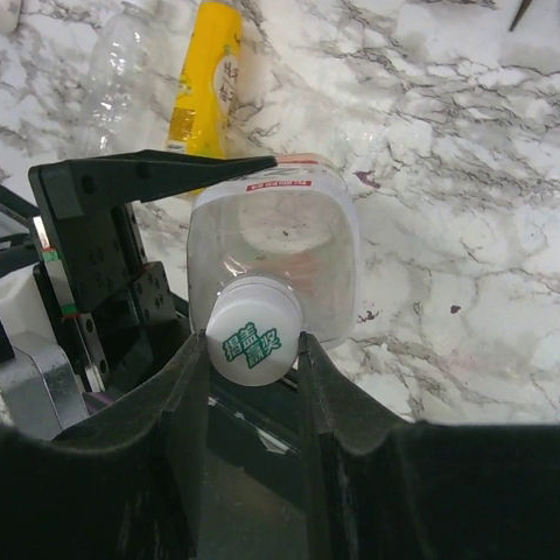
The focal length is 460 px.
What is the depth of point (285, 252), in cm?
18.2
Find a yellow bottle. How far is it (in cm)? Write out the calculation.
Location: (205, 82)
Opposite edges: (181, 75), (236, 82)
Span in the image = sqrt((236 - 181)^2 + (82 - 75)^2) = 55 px
Actual span: about 5.1 cm
Depth = focal length * actual span / span in the image = 460 * 5.1 / 55 = 42.7 cm
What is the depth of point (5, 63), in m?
0.548
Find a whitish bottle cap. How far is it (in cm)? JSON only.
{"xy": [253, 338], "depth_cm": 14.1}
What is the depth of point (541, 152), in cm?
38.1
